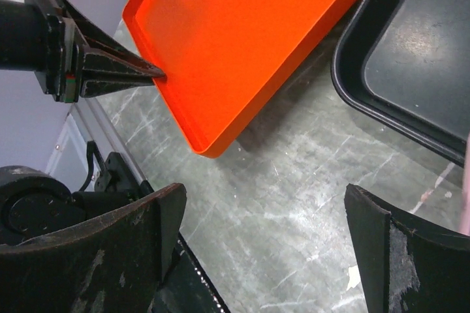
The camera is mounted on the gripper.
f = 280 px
how far do I still have to push forward to be even with the tray at (438, 60)
Give it in centimeters. Number only.

8.5

What is the lateral distance, with direction, from the gripper tips to the tray at (438, 60) in centimeters? Number only. Positive means right.

11.2

